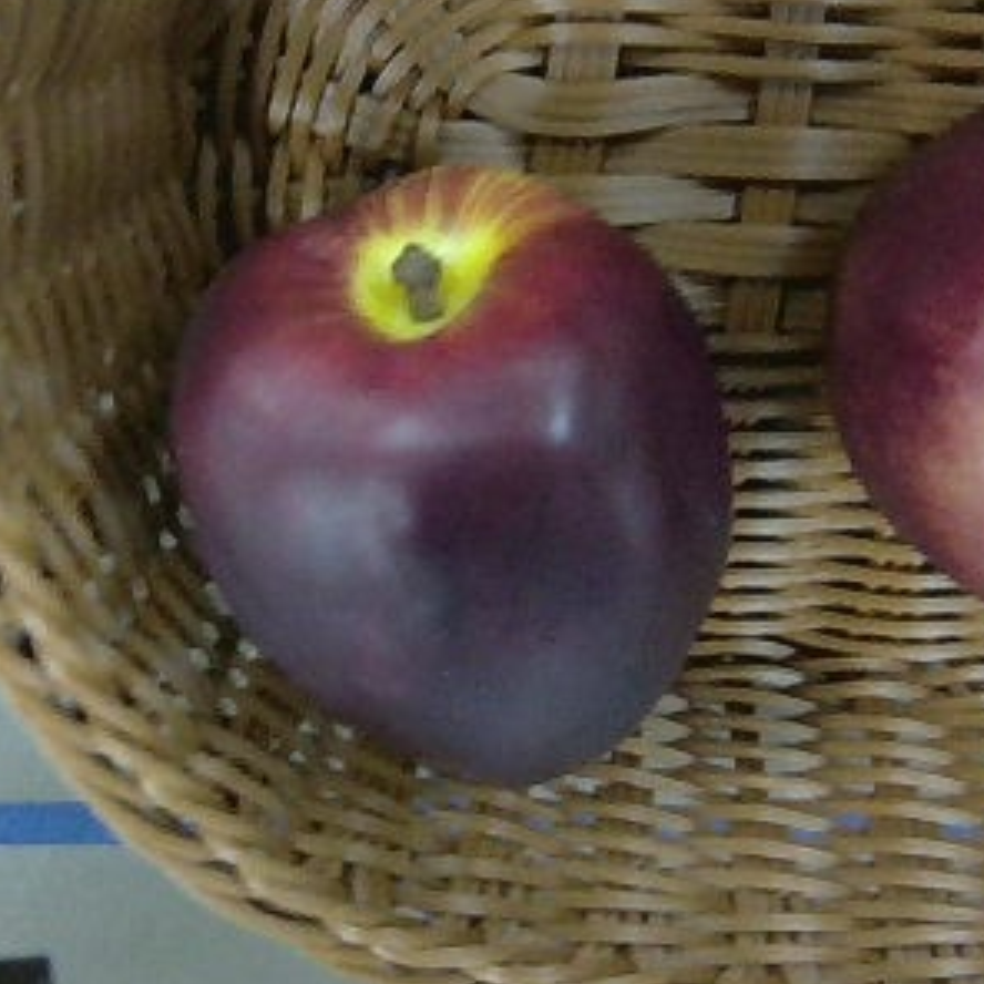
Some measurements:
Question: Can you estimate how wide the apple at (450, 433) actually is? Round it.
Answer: About 7 centimeters.

